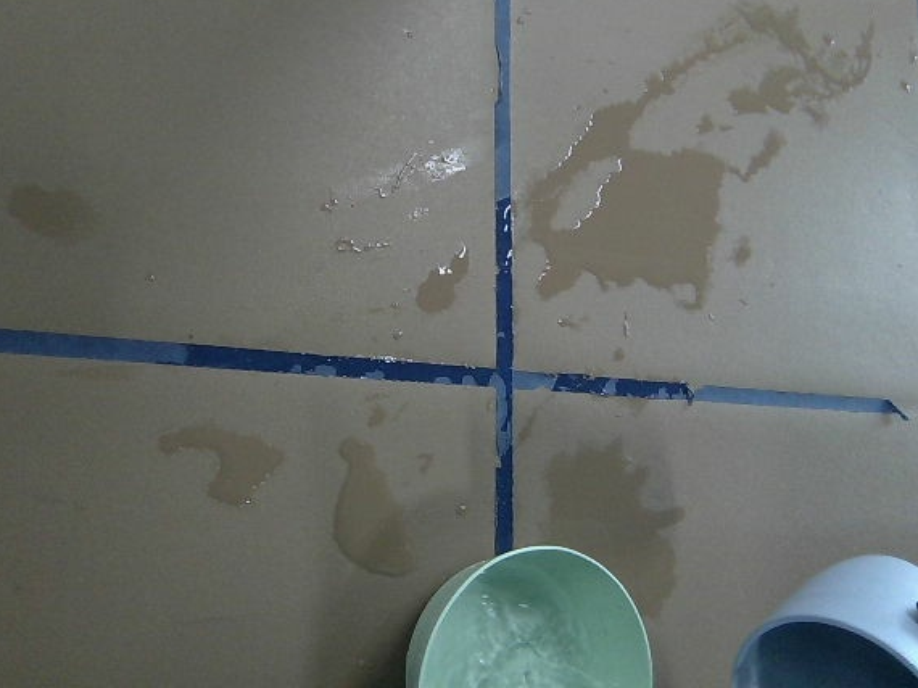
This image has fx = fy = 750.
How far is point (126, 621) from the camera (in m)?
0.31
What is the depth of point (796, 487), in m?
0.47
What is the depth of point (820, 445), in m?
0.49
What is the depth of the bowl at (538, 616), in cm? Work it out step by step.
True size ≈ 10.6 cm
Opposite edges: (421, 617), (640, 617)
Size in pixels = 640 - 421 = 219 px
Depth = focal length × true size / size in pixels = 750 × 10.6 / 219 = 36.3 cm
